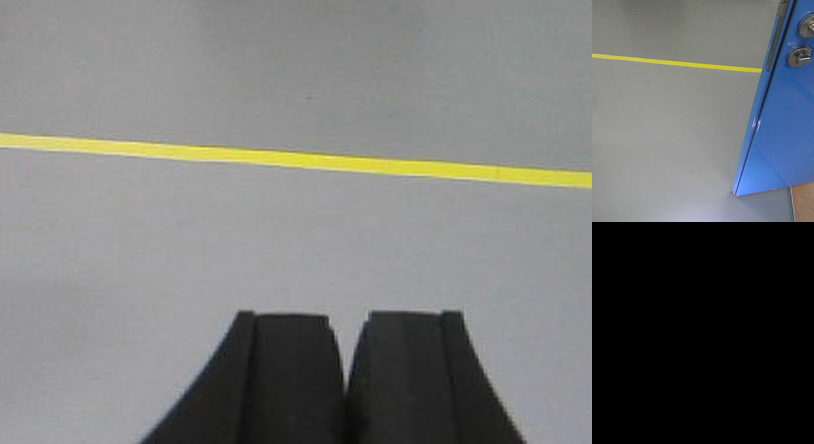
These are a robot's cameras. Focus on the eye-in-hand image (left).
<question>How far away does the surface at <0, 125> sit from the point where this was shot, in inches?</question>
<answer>80.2 inches.</answer>
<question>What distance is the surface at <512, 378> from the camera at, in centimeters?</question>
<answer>127.7 centimeters.</answer>
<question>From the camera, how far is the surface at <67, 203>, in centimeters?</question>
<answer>175.6 centimeters.</answer>
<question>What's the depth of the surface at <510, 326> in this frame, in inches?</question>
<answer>53.7 inches.</answer>
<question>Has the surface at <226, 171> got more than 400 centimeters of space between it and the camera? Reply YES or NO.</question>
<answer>NO.</answer>
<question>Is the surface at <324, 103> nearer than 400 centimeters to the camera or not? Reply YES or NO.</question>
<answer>YES.</answer>
